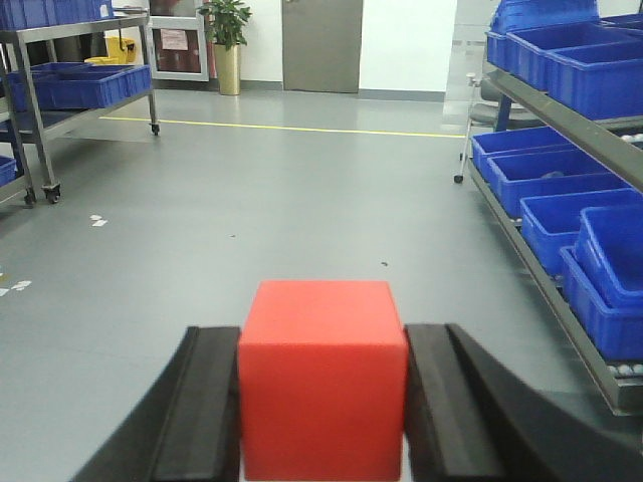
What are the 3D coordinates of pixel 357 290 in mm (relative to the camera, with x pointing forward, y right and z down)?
(115, 9, 16)

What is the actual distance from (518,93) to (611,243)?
0.861 metres

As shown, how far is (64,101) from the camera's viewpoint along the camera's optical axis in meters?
3.047

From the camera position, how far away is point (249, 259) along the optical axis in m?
2.154

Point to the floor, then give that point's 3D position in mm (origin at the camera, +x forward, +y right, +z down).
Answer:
(300,181), at (3036, -120, -259)

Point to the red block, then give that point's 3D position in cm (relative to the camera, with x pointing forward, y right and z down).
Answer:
[324,387], at (9.7, 0.1, 3.2)

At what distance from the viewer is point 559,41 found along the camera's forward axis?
2.118m

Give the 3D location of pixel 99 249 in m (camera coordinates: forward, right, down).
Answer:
(2.223, -0.979, 0.116)

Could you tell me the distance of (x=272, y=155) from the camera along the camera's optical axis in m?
3.493

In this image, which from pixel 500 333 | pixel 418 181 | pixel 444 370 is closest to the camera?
pixel 444 370

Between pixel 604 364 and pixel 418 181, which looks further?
pixel 418 181

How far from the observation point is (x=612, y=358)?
1.273m

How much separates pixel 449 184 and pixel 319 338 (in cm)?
303.5

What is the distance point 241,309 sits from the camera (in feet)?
5.946

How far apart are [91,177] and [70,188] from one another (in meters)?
0.193

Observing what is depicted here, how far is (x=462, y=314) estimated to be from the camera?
5.932 feet

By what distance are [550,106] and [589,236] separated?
22.74 inches

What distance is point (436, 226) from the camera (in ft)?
8.153

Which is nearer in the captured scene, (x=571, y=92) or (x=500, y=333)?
(x=571, y=92)
